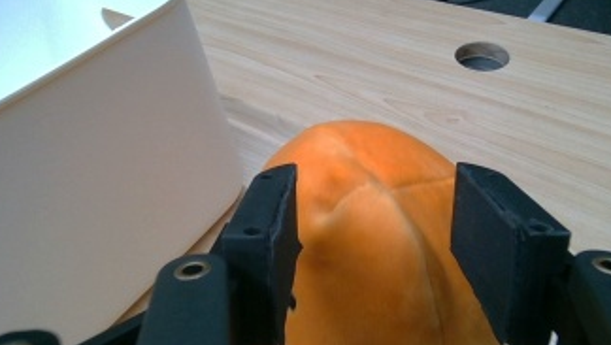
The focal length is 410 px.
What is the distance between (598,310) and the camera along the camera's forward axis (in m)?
0.055

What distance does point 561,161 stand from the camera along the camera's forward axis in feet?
0.920

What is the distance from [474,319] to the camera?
9.5 centimetres

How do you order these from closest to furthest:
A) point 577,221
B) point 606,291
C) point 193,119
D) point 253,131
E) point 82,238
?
point 606,291 < point 82,238 < point 193,119 < point 577,221 < point 253,131

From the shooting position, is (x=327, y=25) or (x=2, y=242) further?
(x=327, y=25)

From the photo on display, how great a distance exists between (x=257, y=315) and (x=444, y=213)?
2.23 inches

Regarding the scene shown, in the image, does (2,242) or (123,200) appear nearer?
(2,242)

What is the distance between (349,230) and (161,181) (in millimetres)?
154

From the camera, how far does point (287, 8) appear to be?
0.485 m

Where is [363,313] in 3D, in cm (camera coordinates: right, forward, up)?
(1.3, 9.3, -3.2)

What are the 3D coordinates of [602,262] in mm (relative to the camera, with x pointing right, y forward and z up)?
(49, 64, -15)

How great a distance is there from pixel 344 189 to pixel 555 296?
49mm

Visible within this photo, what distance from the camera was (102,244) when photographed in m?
0.208

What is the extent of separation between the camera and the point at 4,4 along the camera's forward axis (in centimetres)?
28.2

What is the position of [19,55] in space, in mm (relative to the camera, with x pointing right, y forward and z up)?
(-198, 299, 81)

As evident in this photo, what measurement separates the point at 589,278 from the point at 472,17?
425 mm

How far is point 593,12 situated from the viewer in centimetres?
152.5

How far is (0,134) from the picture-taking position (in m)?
0.150

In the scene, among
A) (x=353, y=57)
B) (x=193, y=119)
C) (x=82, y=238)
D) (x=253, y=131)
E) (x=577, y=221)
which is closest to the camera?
(x=82, y=238)

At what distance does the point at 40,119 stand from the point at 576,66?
15.58 inches

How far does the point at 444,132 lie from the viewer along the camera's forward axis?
12.38 inches

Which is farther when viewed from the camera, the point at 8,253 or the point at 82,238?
the point at 82,238

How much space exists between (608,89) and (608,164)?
3.56 inches
